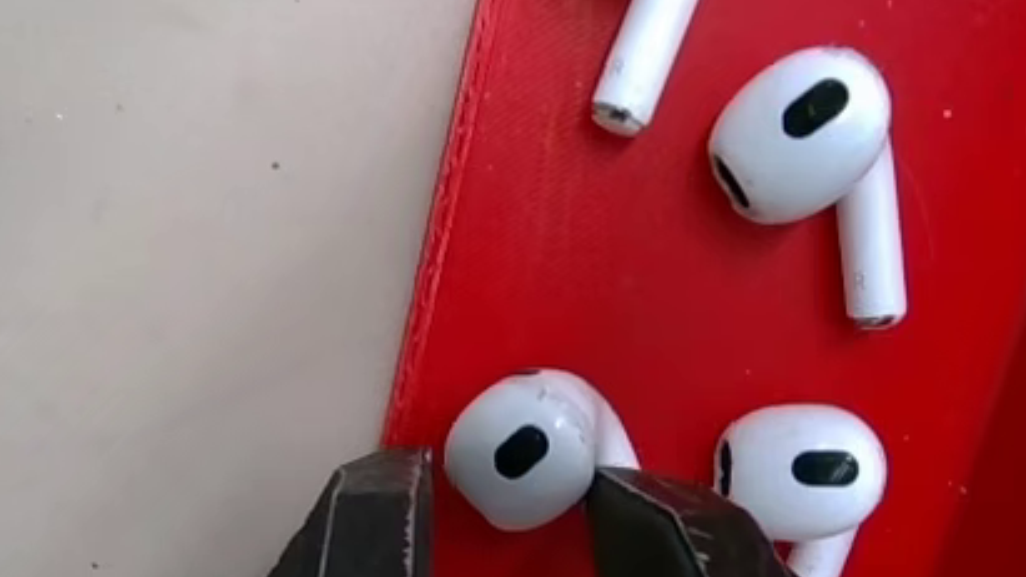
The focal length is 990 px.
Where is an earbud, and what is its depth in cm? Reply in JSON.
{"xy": [800, 143], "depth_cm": 9.4}
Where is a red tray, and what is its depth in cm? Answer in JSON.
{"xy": [657, 286], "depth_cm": 10.6}
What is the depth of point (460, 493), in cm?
11.0
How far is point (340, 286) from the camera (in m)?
0.104
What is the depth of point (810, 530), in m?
0.105
